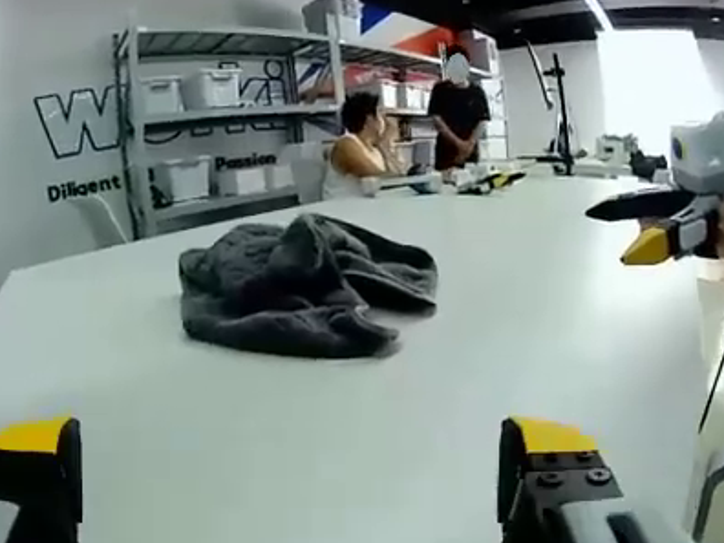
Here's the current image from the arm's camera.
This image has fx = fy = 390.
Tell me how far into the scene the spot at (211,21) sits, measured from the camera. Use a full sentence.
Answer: Relative to the camera, the spot at (211,21) sits at a depth of 238.8 cm.
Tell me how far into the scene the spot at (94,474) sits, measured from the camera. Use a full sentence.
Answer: Relative to the camera, the spot at (94,474) sits at a depth of 19.1 cm.
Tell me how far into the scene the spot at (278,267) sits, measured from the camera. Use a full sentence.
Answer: Relative to the camera, the spot at (278,267) sits at a depth of 41.2 cm.
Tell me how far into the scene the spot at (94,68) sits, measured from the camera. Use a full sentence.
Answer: Relative to the camera, the spot at (94,68) sits at a depth of 187.4 cm.
